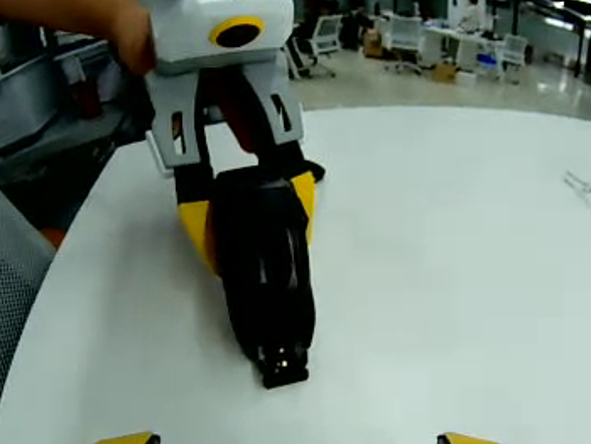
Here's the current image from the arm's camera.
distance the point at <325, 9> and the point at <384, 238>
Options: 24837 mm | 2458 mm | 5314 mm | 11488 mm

5314 mm

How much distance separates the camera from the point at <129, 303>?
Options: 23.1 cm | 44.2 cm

23.1 cm

